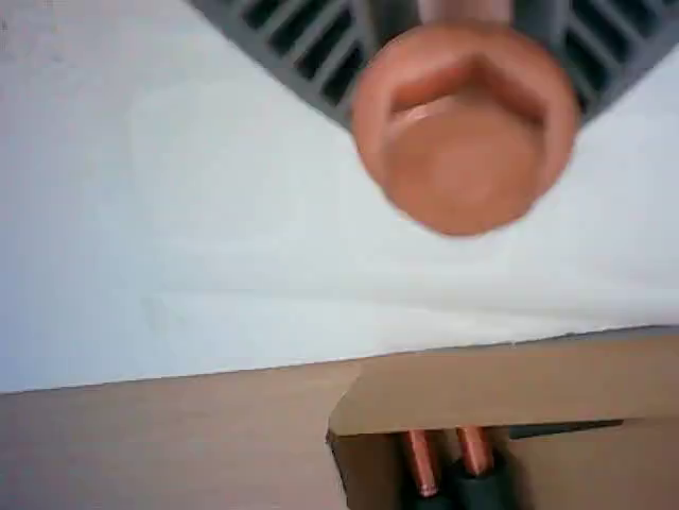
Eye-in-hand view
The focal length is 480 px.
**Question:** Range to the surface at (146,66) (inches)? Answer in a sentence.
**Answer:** The depth of the surface at (146,66) is 8.3 in.

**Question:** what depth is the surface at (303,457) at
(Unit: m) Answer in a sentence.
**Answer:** Seen from the camera, the surface at (303,457) lies at a depth of 0.232 m.

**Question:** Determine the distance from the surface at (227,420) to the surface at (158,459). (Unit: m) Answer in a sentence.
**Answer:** The straight-line distance between the surface at (227,420) and the surface at (158,459) is 0.038 m.

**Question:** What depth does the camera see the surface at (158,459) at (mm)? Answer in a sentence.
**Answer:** Seen from the camera, the surface at (158,459) lies at a depth of 233 mm.

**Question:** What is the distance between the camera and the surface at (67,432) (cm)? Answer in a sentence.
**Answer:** The distance from the camera to the surface at (67,432) is 23.4 cm.

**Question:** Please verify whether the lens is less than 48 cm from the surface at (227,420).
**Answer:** Yes

